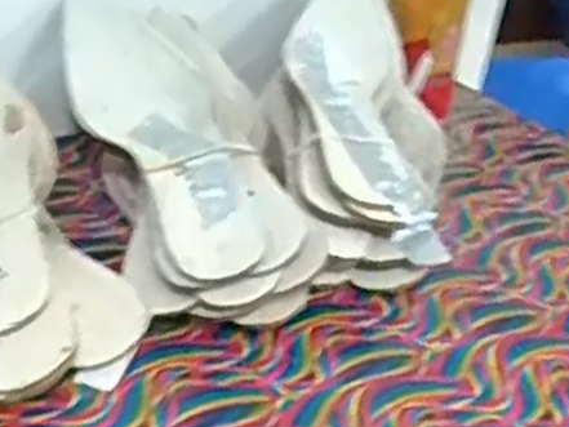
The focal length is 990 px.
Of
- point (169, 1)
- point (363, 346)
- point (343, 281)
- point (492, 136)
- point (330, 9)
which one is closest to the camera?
point (363, 346)

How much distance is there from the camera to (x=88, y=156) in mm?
712

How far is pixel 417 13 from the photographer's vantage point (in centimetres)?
80.6

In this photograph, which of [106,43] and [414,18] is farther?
[414,18]

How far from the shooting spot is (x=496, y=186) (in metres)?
0.783

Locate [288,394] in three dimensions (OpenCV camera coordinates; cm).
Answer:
(0.2, 9.6, 52.5)

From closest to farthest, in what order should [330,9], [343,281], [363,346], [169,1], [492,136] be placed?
1. [363,346]
2. [343,281]
3. [330,9]
4. [492,136]
5. [169,1]

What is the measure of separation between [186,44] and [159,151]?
105 millimetres

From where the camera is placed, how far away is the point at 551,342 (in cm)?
59.8

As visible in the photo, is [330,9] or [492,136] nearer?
[330,9]

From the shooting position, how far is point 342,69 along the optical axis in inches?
29.00

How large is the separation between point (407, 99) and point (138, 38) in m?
0.219

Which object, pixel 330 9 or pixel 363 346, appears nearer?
pixel 363 346

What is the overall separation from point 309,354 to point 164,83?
0.717ft

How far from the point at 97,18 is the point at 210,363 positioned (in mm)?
273

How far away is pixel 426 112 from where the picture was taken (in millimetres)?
781

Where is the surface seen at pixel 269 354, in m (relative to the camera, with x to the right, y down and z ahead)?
(-0.009, 0.079, 0.552)

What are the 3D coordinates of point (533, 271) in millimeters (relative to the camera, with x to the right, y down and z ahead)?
(168, 39, 669)

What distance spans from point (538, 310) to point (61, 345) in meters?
0.309

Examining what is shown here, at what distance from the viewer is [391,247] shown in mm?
618

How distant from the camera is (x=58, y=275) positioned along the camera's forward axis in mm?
544

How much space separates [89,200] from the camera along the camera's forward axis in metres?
0.693

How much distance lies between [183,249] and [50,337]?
10.1cm
